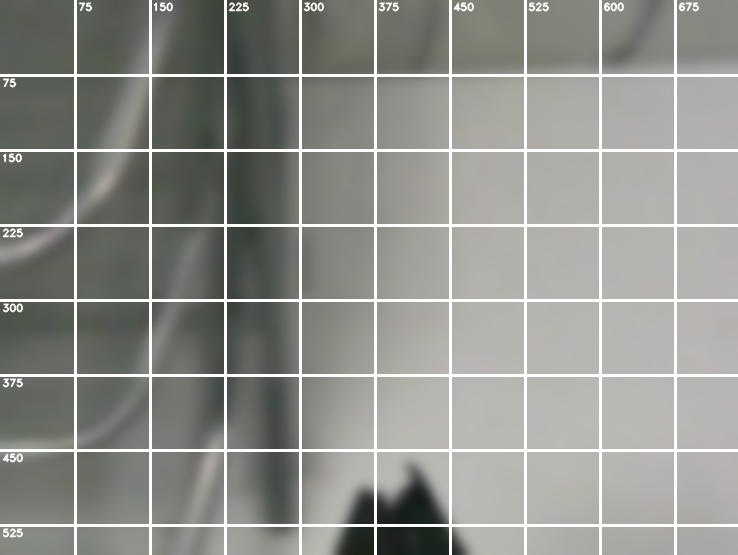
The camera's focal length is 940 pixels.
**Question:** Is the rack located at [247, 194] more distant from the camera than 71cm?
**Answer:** no

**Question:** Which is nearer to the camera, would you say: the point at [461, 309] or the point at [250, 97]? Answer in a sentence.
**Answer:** Of the two, the point at [461, 309] and the point at [250, 97], the one nearest the camera is the point at [250, 97].

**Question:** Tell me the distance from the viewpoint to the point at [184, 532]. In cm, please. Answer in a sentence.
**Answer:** From where the picture was taken, the point at [184, 532] is about 29.3cm away.

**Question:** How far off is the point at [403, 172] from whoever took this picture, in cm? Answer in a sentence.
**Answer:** In this image, the depth of the point at [403, 172] is roughly 50.1cm.

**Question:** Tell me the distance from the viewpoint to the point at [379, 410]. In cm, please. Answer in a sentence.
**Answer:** From the lens, the point at [379, 410] is about 37.0cm away.

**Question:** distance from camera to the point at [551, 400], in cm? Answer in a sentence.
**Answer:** The z-distance from the camera to the point at [551, 400] is 37.9cm.

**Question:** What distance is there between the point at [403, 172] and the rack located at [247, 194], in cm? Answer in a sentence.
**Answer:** The direct distance between the point at [403, 172] and the rack located at [247, 194] works out to 22.3cm.

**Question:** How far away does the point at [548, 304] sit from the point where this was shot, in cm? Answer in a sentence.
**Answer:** From where the picture was taken, the point at [548, 304] is about 42.3cm away.

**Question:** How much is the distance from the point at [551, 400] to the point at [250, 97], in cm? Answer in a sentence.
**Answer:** Between the point at [551, 400] and the point at [250, 97], the distance is 18.8cm.

